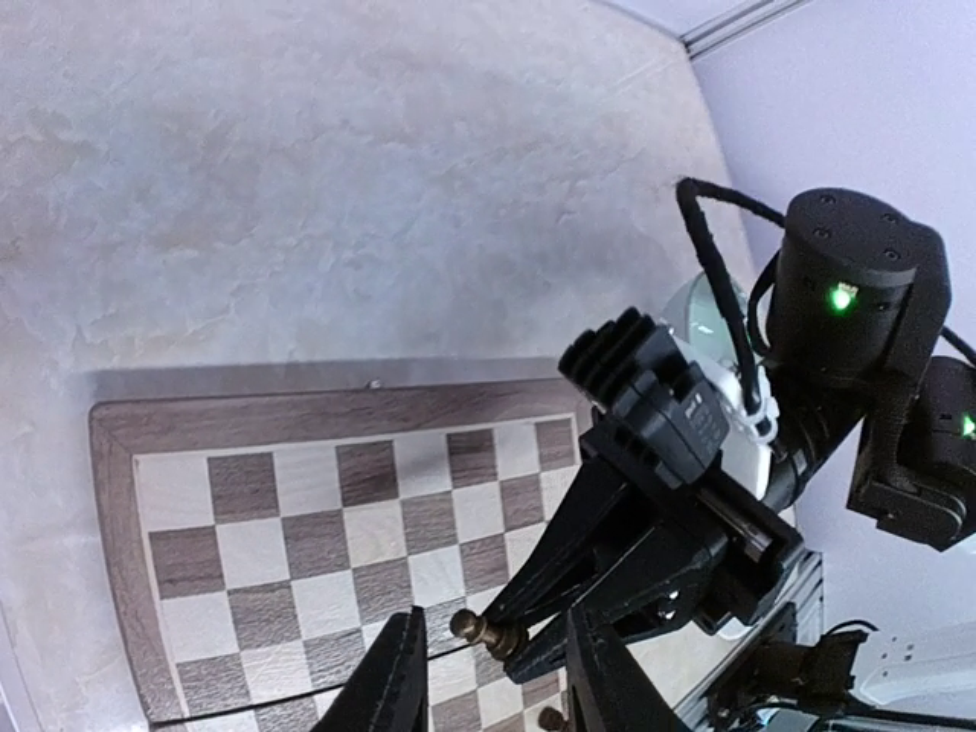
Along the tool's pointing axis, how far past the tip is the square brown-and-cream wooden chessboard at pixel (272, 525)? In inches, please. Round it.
The gripper's remaining advance to be level with the square brown-and-cream wooden chessboard at pixel (272, 525) is 4 inches.
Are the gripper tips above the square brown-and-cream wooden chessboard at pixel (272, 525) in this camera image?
No.
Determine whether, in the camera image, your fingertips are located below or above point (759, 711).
In the camera image, the fingertips are above point (759, 711).
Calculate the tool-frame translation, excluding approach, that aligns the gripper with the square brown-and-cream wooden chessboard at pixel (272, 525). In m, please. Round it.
The sideways and vertical offset from the gripper's axis to the square brown-and-cream wooden chessboard at pixel (272, 525) is 0.10 metres left and 0.07 metres down.
